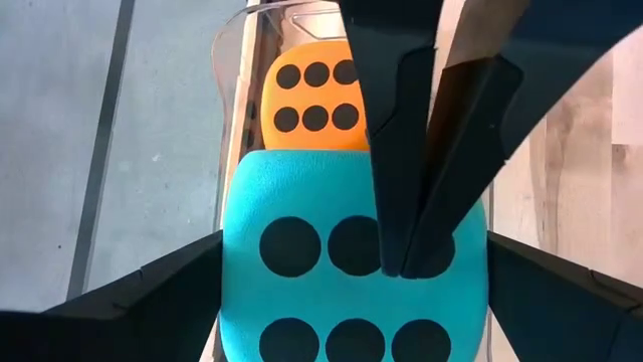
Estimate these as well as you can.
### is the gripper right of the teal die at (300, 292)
yes

